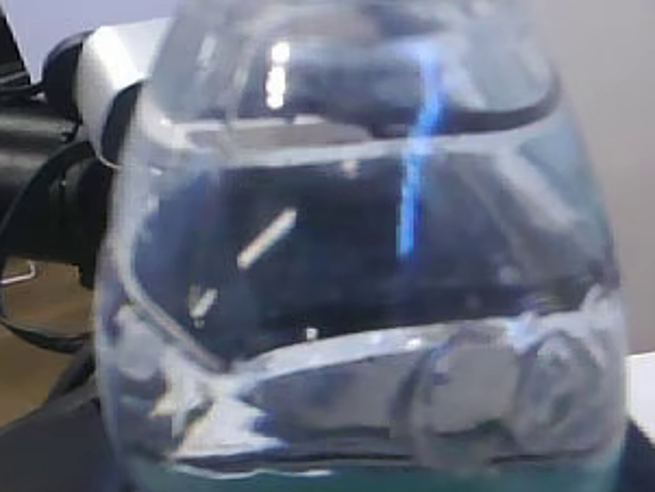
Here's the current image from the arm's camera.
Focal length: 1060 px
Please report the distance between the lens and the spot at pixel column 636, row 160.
1.129 m
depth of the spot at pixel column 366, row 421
0.075 m
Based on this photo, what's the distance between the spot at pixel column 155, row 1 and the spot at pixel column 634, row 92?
0.515 m
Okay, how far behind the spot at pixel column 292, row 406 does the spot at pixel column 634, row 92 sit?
1.013 m
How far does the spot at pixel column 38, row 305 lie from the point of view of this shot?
2.452 m
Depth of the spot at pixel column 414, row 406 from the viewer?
0.075 m
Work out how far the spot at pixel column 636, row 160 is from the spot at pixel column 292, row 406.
1.111 m
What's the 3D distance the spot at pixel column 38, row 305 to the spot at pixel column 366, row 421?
2.468 m
